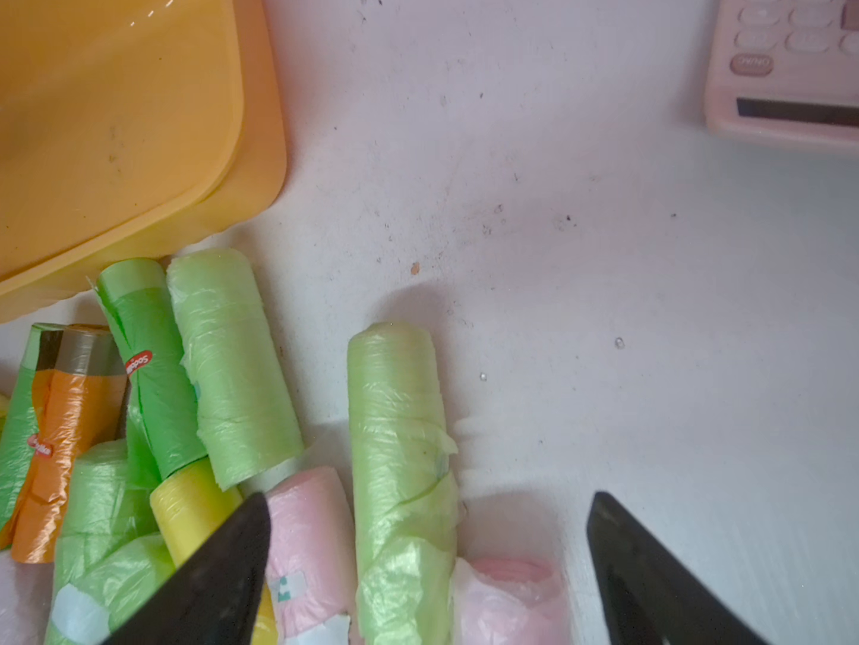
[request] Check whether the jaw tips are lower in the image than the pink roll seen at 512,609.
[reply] no
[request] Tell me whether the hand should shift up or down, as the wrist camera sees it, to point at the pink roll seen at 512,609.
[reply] down
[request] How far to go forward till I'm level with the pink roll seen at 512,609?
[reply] approx. 0.040 meters
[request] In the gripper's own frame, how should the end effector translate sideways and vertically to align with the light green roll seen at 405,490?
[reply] left by 0.012 meters, down by 0.088 meters
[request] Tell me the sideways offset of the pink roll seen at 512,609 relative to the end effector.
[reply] right by 0.038 meters
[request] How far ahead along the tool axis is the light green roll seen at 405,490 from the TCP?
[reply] approx. 0.076 meters
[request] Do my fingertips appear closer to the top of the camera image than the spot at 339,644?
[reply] yes
